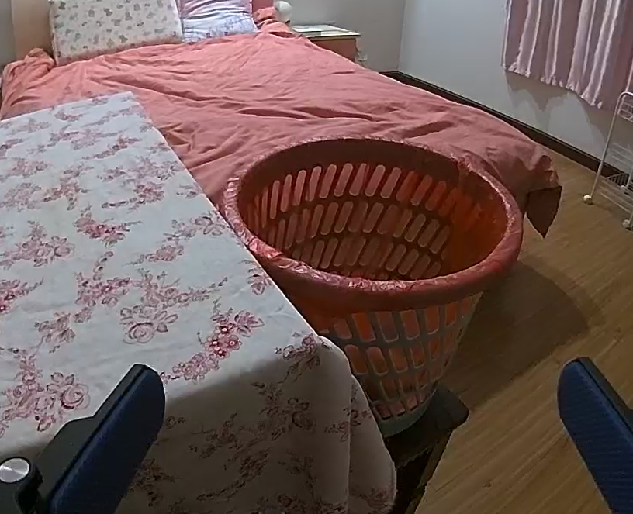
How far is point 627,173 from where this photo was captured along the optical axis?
203.4cm

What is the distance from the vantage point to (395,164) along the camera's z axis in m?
0.540

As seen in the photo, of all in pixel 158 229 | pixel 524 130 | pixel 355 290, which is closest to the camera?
pixel 355 290

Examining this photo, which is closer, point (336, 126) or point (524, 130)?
point (336, 126)

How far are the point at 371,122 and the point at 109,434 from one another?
1.236 meters

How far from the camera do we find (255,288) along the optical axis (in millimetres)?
303

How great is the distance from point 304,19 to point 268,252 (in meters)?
2.853

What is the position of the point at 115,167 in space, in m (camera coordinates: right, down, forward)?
(-0.201, -0.086, 0.444)

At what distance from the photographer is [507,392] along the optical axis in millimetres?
1099

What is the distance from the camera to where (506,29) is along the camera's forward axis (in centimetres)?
239.9

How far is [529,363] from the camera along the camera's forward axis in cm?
117.9

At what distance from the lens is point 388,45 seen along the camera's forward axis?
126.28 inches

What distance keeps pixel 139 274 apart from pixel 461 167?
340 millimetres

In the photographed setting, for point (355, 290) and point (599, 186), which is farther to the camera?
point (599, 186)

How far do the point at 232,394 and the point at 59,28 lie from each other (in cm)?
231.3

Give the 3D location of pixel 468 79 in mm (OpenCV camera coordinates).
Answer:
(976, -1153, 2860)

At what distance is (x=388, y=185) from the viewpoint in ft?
1.817

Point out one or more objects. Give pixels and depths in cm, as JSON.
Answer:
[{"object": "orange basket", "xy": [373, 231], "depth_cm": 58.2}, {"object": "bed", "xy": [288, 99], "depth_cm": 146.7}]
